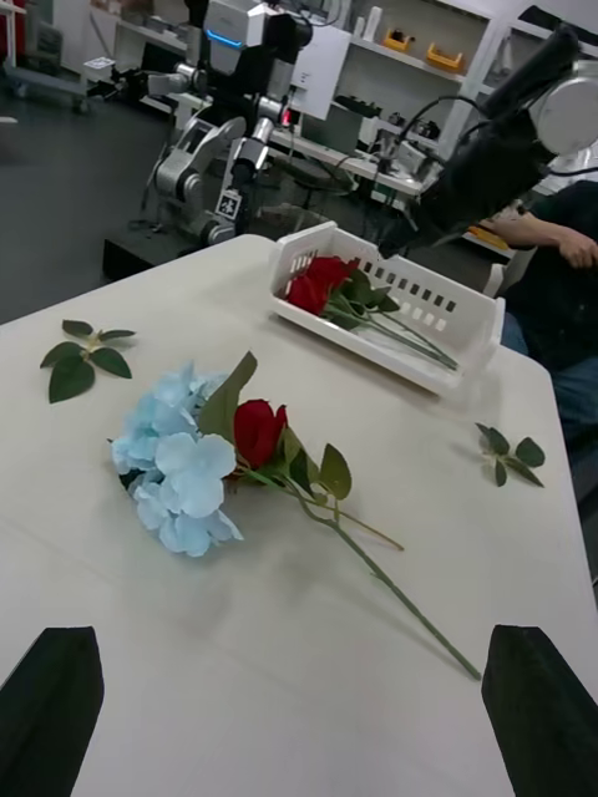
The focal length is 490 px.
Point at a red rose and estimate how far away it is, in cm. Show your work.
Pixel: (258, 432)
Edge pixels: (261, 400), (261, 466)
Span in the image = 466 - 400 = 66 px
Actual span: about 6.6 cm
Distance = focal length * actual span / span in the image = 490 * 6.6 / 66 = 49.0 cm
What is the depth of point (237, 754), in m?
0.301
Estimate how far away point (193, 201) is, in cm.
210.3
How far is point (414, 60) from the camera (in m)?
4.692
